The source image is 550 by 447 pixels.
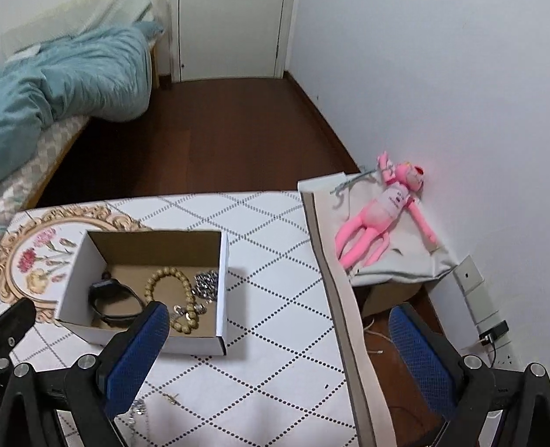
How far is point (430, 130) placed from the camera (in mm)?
648

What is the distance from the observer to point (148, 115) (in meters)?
1.464

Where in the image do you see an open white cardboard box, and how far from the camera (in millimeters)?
(222,280), 248 millimeters

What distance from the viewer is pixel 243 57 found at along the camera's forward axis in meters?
1.828

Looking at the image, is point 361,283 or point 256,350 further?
point 361,283

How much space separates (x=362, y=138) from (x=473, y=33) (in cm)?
66.9

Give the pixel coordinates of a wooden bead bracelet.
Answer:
(169, 287)

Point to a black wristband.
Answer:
[112,302]

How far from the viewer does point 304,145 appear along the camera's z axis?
1.340m

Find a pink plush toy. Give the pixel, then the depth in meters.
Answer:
(381,210), 0.718 meters

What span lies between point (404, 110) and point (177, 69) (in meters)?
1.790

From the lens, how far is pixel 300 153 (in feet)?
4.215

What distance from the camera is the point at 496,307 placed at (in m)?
0.461

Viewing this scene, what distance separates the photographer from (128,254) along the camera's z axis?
0.303 metres

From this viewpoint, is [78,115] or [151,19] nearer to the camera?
[78,115]

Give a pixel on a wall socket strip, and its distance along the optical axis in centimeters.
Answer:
[486,310], 49.4 centimeters

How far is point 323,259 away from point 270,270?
82 millimetres

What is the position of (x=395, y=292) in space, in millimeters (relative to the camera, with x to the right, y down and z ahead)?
(324, 186, 663)

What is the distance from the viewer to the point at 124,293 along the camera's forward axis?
0.291 m

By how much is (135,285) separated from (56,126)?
645mm

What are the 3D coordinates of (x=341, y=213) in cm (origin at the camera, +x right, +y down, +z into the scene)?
(19.3, -3.1, 77.4)

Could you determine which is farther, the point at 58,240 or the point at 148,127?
the point at 148,127

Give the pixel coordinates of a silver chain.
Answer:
(135, 411)
